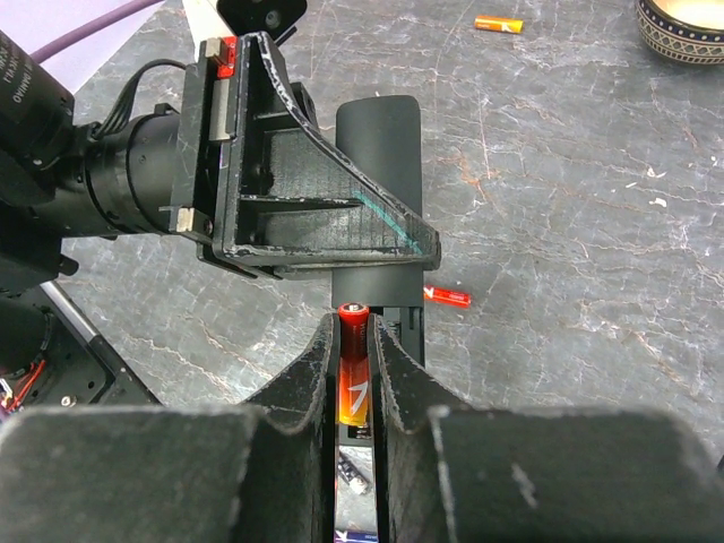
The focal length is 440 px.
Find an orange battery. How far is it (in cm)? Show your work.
Location: (483, 23)
Edge pixels: (475, 21), (522, 27)
Span in the image = sqrt((522 - 475)**2 + (27 - 21)**2) = 47 px
Real span ~ 4.4 cm
Depth = focal length * real span / span in the image = 440 * 4.4 / 47 = 41.2 cm
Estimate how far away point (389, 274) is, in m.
0.18
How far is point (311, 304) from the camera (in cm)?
35.5
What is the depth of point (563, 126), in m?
0.36
